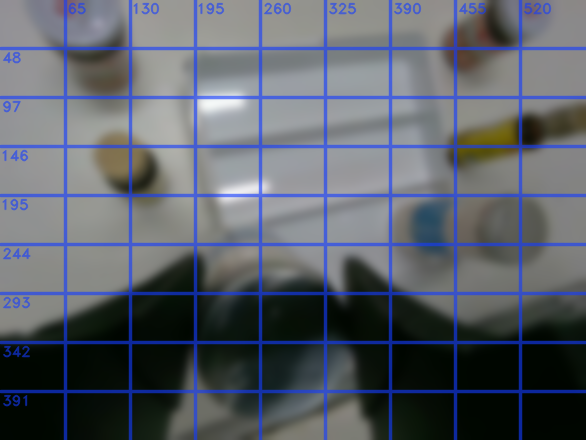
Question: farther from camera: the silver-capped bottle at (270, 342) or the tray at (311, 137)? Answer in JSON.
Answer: {"value": "tray"}

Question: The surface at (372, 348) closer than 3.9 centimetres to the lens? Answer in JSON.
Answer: {"value": false}

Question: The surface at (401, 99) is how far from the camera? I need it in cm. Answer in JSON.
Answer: {"value_cm": 43.1}

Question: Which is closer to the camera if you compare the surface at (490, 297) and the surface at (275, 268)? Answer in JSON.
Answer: {"value": "surface at (275, 268)"}

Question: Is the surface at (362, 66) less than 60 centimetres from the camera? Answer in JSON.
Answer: {"value": true}

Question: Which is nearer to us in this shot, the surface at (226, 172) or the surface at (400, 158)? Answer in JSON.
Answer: {"value": "surface at (226, 172)"}

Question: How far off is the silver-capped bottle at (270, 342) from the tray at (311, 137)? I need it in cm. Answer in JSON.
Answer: {"value_cm": 31.0}

